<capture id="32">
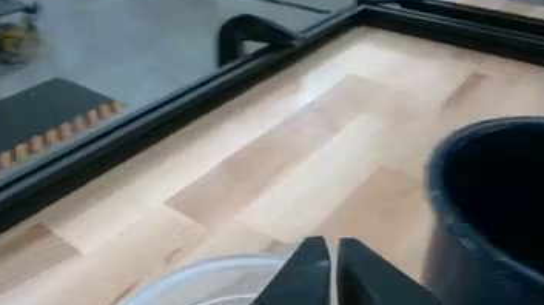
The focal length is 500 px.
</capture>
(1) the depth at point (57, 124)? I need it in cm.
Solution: About 221.2 cm
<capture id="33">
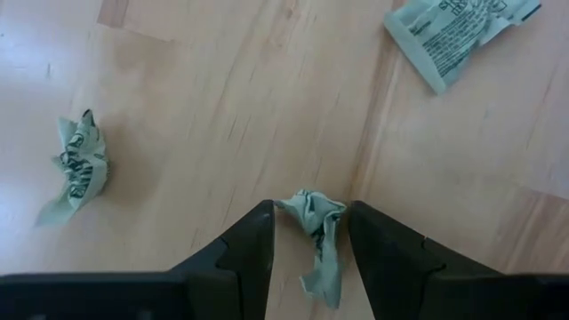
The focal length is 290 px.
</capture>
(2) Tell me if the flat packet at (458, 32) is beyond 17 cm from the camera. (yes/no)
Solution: No
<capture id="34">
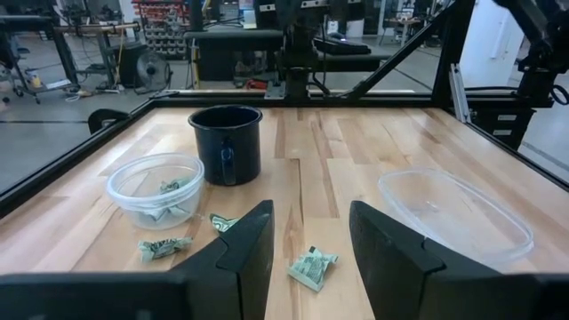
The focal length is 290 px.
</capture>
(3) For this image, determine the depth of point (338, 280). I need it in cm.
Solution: About 27.8 cm
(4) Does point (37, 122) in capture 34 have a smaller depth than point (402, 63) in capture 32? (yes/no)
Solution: No
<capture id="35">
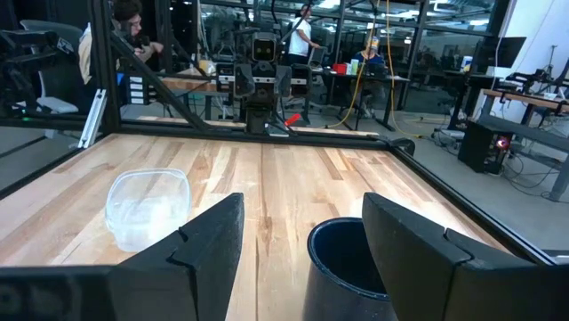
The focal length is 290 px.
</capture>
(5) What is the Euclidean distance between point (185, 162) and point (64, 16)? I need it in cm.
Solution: About 353.4 cm
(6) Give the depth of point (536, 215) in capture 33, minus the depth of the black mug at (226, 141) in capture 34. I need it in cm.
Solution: -27.5 cm
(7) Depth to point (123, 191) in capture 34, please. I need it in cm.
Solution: About 36.9 cm
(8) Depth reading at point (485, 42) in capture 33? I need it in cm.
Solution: About 10.6 cm
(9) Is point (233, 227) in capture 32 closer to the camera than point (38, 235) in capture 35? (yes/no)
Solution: Yes
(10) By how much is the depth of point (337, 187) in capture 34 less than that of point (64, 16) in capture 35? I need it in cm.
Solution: 258.6 cm
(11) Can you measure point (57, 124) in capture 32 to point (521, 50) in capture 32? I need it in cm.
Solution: About 209.8 cm
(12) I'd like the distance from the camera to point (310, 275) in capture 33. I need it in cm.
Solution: About 11.2 cm
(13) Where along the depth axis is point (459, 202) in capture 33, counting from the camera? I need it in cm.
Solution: About 11.3 cm
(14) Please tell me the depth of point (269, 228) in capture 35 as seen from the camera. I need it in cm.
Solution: About 40.1 cm
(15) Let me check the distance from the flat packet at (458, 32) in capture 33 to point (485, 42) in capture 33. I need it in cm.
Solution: About 1.0 cm
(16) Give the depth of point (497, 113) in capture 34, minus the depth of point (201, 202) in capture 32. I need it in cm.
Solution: 43.7 cm
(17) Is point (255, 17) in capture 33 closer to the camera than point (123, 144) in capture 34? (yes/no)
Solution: Yes
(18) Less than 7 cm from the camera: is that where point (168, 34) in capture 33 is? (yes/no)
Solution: No
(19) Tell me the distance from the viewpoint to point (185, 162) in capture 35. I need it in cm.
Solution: About 58.4 cm
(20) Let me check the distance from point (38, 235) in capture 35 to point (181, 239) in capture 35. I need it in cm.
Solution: About 38.8 cm
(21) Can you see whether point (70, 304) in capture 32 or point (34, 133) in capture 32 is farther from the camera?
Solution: Point (34, 133) in capture 32
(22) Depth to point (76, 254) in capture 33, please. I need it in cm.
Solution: About 12.7 cm
